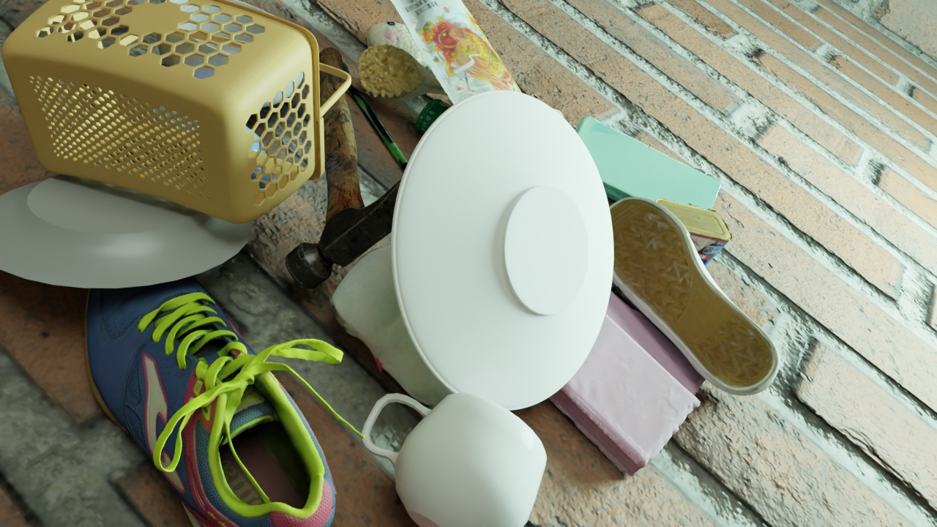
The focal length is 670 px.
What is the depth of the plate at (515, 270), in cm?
47.6
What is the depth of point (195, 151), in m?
0.540
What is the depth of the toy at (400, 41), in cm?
79.4
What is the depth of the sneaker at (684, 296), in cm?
65.8
